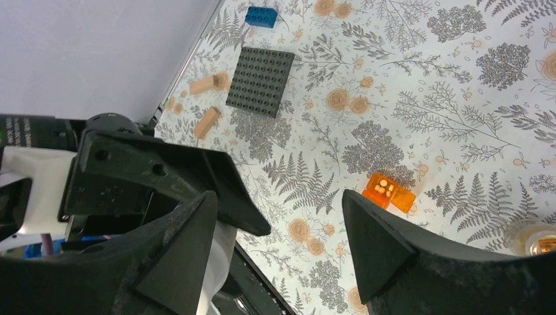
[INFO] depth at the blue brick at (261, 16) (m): 0.567
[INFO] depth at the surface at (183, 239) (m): 0.100
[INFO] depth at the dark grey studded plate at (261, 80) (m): 0.565
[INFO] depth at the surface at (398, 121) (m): 0.437
